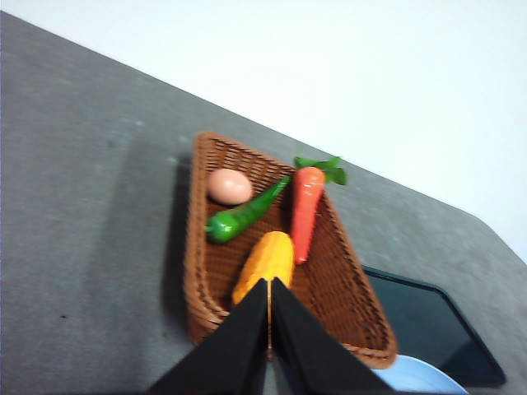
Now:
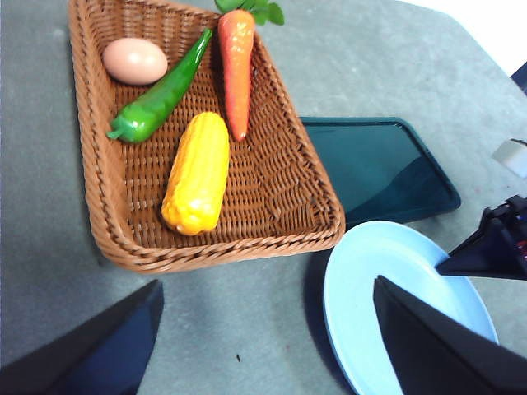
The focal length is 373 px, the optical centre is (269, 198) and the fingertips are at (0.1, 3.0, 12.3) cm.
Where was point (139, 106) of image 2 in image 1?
[229, 214]
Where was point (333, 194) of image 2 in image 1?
[386, 321]
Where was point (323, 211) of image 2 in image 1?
[375, 335]
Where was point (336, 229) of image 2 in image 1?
[388, 352]
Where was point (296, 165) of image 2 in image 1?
[350, 291]
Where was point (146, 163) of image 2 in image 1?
[220, 261]
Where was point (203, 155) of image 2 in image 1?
[274, 259]
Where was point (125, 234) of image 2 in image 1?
[210, 296]
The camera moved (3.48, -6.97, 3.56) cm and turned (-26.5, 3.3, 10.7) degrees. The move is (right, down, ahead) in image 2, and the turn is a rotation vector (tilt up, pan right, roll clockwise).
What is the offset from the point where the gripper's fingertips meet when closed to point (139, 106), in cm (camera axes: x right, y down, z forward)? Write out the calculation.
In image 1: (229, 214)
Lens distortion: small
Corrected for the turn = (229, 214) rotated by (26.5, -3.3, -10.7) degrees = (189, 43)
Parallax in y = 43 − 106 = -63 px
Pixels from centre = 43 − 198 = -155 px
Depth = (focal length × move down − pixels from centre × move ahead) / parallax = (373 × (-6.97) − (-155) × 3.56) / (-63) = (-2599.81 − (-551.8)) / (-63) = -2048.01 / (-63) = 32.5 cm
Right of the camera = (x − centre x) × depth / focal length = (139 − 269) × 32.5 / 373 = -11.3 cm
Down from the camera = (y − centre y) × depth / focal length = (106 − 198) × 32.5 / 373 = -8.0 cm
From the fingertips = (right, down, depth) − fingertips = (-11.3, -8.0, 32.5) − (0.1, 3.0, 12.3) = (-11.4, -11.0, 20.2) cm
Between the fingers? no
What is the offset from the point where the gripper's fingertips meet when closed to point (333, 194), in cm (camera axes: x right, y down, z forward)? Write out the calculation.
In image 1: (386, 321)
Lens distortion: small
Corrected for the turn = (386, 321) rotated by (26.5, -3.3, -10.7) degrees = (364, 124)
Parallax in y = 124 − 194 = -70 px
Pixels from centre = 124 − 198 = -74 px
Depth = (focal length × move down − pixels from centre × move ahead) / parallax = (373 × (-6.97) − (-74) × 3.56) / (-70) = (-2599.81 − (-263.44)) / (-70) = -2336.37 / (-70) = 33.4 cm
Right of the camera = (x − centre x) × depth / focal length = (333 − 269) × 33.4 / 373 = 5.7 cm
Down from the camera = (y − centre y) × depth / focal length = (194 − 198) × 33.4 / 373 = -0.4 cm
From the fingertips = (right, down, depth) − fingertips = (5.7, -0.4, 33.4) − (0.1, 3.0, 12.3) = (5.6, -3.4, 21.1) cm
Between the fingers? no
